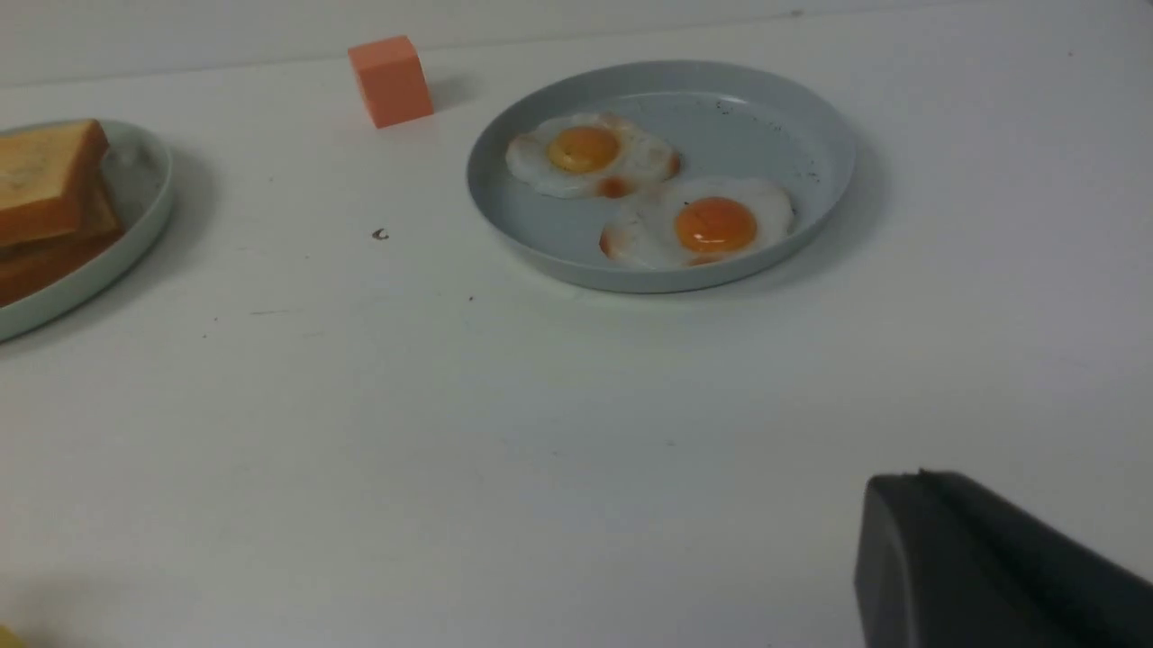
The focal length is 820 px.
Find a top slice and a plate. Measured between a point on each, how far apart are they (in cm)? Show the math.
Top slice: pixel (49, 156), depth ~ 40.0 cm
Plate: pixel (746, 122), depth ~ 44.0 cm
Gap across the image ~ 34.8 cm
Depth gap = 44.0 - 40.0 = 4.0 cm
Total distance = sqrt(gap across the image**2 + depth gap**2) = sqrt(34.8**2 + 4.0**2) = 35.0 cm
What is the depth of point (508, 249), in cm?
38.6
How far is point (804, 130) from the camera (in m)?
0.421
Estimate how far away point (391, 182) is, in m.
0.438
